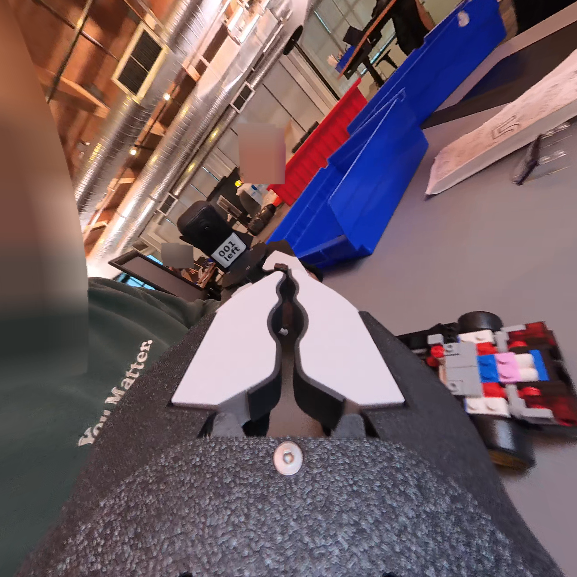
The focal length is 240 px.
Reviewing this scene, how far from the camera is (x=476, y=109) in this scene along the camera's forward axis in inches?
15.07

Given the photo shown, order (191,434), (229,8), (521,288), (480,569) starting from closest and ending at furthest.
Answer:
(480,569) → (191,434) → (521,288) → (229,8)

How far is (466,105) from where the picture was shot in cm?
42.2

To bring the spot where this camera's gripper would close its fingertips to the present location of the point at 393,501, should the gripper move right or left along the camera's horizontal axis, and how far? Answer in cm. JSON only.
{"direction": "right", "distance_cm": 1.9}

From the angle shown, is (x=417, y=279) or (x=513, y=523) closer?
(x=513, y=523)

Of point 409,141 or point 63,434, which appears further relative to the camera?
point 409,141

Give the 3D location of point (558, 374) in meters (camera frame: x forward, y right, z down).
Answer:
(0.112, 0.125, 0.040)

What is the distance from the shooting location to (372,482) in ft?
0.151

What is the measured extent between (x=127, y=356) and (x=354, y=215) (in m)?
0.340

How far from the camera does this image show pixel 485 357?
131 millimetres

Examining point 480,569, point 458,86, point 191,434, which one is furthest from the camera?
point 458,86

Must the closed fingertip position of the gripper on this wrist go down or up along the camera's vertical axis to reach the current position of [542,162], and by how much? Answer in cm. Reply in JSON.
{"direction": "up", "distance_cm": 9.8}

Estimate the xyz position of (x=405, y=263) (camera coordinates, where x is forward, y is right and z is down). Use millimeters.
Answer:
(277, 133, -28)

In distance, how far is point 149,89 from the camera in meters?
2.858

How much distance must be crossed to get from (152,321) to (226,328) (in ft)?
1.093

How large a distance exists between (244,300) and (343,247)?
27.0 centimetres

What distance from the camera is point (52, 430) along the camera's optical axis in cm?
20.6

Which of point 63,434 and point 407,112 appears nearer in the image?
point 63,434

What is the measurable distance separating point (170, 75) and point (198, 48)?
166.2cm

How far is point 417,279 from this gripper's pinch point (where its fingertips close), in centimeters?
16.6

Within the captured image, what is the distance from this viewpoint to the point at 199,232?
0.264 m

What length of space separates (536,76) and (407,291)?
348 mm

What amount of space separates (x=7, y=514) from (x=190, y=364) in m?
0.225

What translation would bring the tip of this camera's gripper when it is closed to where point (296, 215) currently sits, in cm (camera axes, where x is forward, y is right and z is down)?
(38.5, 1.8, -15.2)

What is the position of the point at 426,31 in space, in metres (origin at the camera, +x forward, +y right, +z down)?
(2.682, 1.527, -2.849)

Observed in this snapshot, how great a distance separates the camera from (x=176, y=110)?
4.929m

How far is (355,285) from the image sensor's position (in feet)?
1.076
